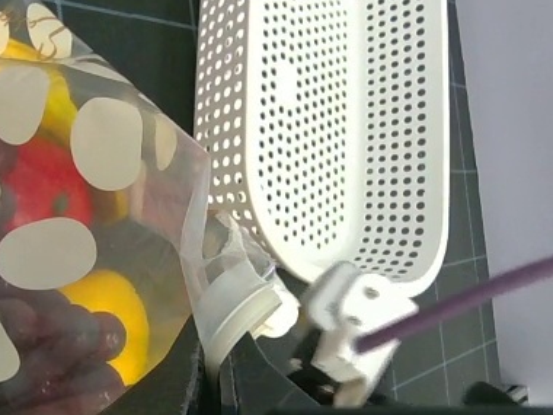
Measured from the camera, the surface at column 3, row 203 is 19.7cm away.
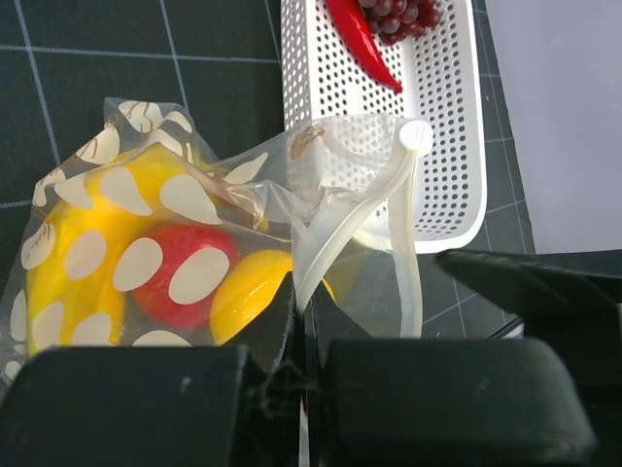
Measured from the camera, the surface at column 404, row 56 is 49.2cm away.
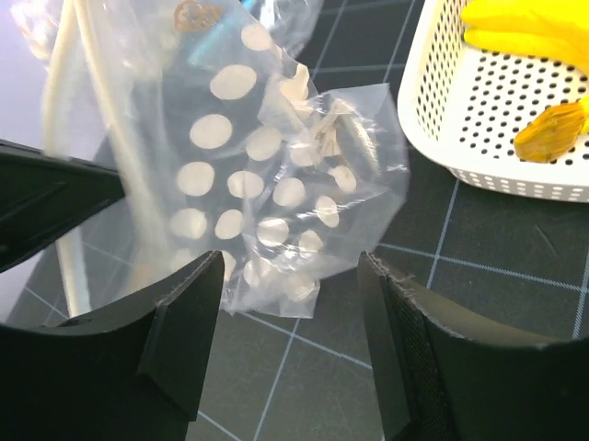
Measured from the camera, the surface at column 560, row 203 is 28.5cm away.
